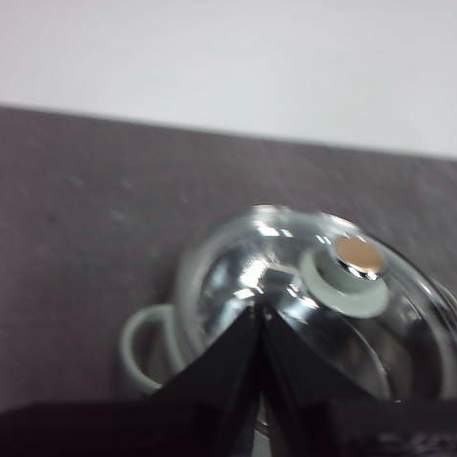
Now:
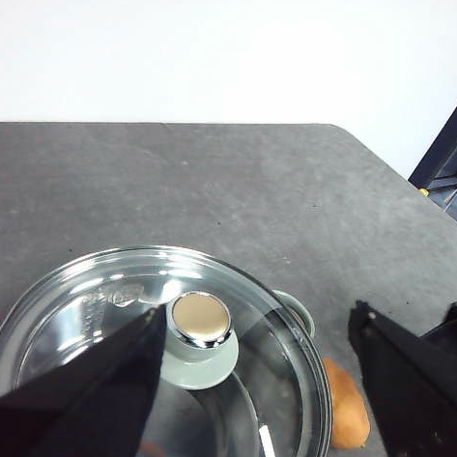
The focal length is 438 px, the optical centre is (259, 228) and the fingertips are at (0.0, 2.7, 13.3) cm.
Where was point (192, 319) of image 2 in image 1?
[351, 254]
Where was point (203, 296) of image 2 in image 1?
[363, 242]
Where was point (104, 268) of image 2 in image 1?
[273, 222]
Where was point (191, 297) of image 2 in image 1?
[351, 239]
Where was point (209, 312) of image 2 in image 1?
[366, 255]
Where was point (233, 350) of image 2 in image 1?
[380, 296]
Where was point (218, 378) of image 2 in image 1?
[364, 312]
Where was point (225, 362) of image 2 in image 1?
[371, 302]
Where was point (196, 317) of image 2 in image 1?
[354, 254]
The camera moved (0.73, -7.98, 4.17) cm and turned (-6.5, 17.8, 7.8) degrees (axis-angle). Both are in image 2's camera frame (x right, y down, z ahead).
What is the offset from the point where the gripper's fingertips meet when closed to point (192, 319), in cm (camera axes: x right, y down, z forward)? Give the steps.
Same point in image 1: (351, 254)
Lens distortion: small
With the camera's turn undone = (351, 254) rotated by (6.5, -17.8, -7.8) degrees = (213, 201)
Shift in y = 201 - 319 = -118 px
Pixels from centre = 201 - 228 = -27 px
Depth = (focal length * move down - pixels from centre * move ahead) / shift = (438 * (-7.98) - (-27) * 4.17) / (-118) = (-3495.24 - (-112.59)) / (-118) = -3382.65 / (-118) = 28.7 cm
Right of the camera = (x - centre x) * depth / focal length = (192 - 259) * 28.7 / 438 = -4.4 cm
Down from the camera = (y - centre y) * depth / focal length = (319 - 228) * 28.7 / 438 = 6.0 cm
From the fingertips = (right, down, depth) - fingertips = (-4.4, 6.0, 28.7) - (0.0, 2.7, 13.3) = (-4.4, 3.3, 15.4) cm
Is that point where the fingertips would close? no
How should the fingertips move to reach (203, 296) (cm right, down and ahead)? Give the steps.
Same point in image 1: (363, 242)
Lens distortion: small
With the camera's turn undone = (363, 242) rotated by (6.5, -17.8, -7.8) degrees = (223, 187)
Shift in y = 187 - 296 = -109 px
Pixels from centre = 187 - 228 = -41 px
Depth = (focal length * move down - pixels from centre * move ahead) / shift = (438 * (-7.98) - (-41) * 4.17) / (-109) = (-3495.24 - (-170.97)) / (-109) = -3324.27 / (-109) = 30.5 cm
Right of the camera = (x - centre x) * depth / focal length = (203 - 259) * 30.5 / 438 = -3.9 cm
Down from the camera = (y - centre y) * depth / focal length = (296 - 228) * 30.5 / 438 = 4.7 cm
From the fingertips = (right, down, depth) - fingertips = (-3.9, 4.7, 30.5) - (0.0, 2.7, 13.3) = (-3.9, 2.0, 17.2) cm
Is that point where the fingertips would close? no
